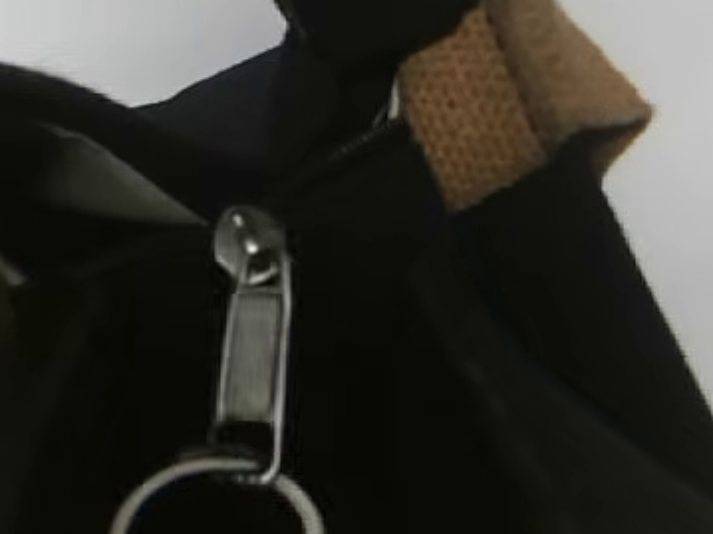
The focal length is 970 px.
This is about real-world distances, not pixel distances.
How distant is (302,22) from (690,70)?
26.2 cm

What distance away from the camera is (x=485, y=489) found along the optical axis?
3.60 inches

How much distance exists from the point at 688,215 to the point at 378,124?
0.768 feet

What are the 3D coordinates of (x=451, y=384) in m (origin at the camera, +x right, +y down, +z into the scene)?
(0.009, 0.011, 0.100)

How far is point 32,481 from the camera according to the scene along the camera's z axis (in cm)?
8.2

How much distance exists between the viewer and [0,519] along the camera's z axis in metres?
0.073

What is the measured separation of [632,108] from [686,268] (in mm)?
228

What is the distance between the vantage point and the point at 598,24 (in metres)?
0.355

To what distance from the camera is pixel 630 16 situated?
1.173 ft

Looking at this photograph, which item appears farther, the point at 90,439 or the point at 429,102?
the point at 429,102

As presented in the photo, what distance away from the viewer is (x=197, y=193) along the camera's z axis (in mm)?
131

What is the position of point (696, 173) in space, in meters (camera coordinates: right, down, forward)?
(0.118, -0.033, 0.353)

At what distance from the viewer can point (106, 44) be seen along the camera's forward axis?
12.81 inches

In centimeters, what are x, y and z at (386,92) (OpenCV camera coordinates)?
(0.4, -2.6, 14.3)

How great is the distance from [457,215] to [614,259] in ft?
0.070

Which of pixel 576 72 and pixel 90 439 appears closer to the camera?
pixel 90 439

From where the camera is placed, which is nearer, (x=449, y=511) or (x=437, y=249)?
(x=449, y=511)

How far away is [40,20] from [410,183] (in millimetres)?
230

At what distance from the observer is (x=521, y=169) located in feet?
0.437

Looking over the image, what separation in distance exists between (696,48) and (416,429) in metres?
0.287

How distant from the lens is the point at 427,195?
139mm
